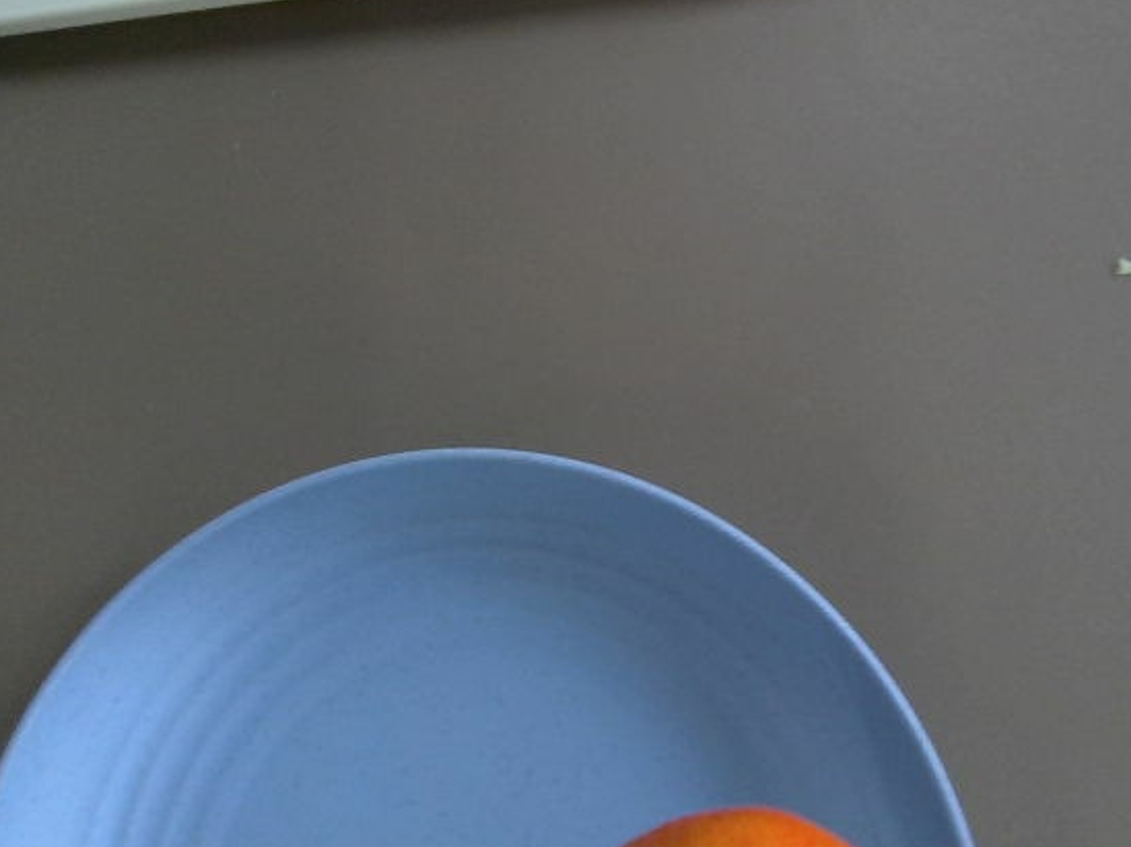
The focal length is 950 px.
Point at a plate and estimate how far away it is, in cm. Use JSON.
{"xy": [429, 674], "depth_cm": 23.9}
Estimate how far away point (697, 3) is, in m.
0.27
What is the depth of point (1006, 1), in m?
0.26
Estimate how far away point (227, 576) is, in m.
0.23
